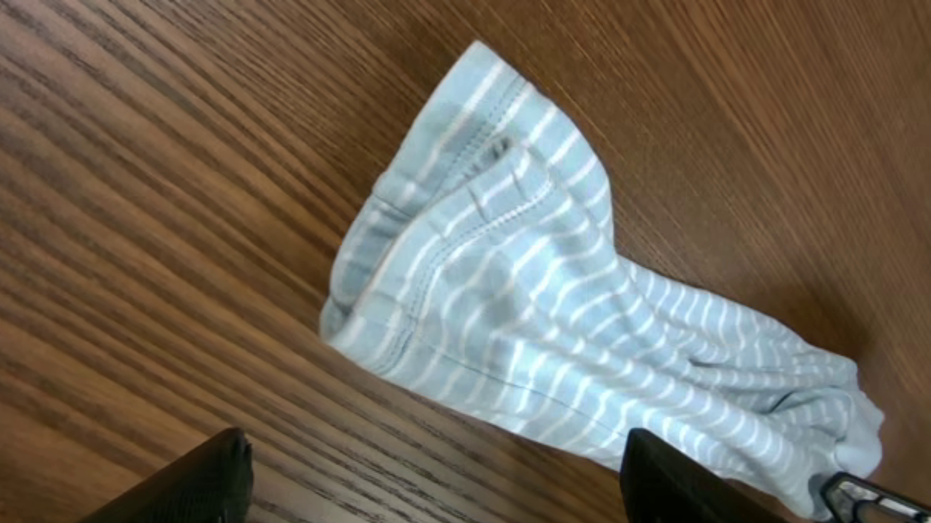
In the pointing direction, the distance still to close between the jaws and the garment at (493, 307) is 6.6 cm.
To grasp the garment, the jaws have to slide right.
